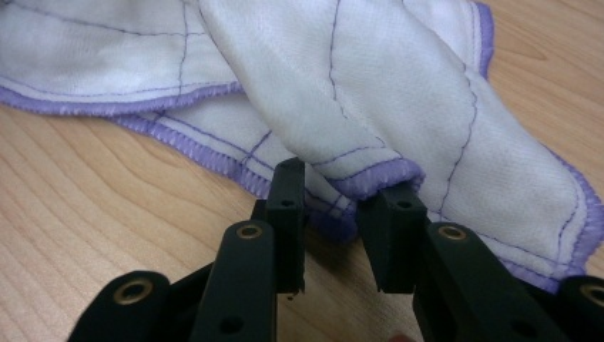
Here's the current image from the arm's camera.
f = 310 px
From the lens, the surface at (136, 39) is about 12 cm away.
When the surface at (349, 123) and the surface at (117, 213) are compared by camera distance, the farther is the surface at (117, 213).
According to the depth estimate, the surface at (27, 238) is 11 cm from the camera.
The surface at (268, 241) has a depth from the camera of 7 cm.
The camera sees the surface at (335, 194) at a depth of 10 cm.
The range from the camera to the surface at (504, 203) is 9 cm.
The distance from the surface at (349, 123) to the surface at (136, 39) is 10 cm.
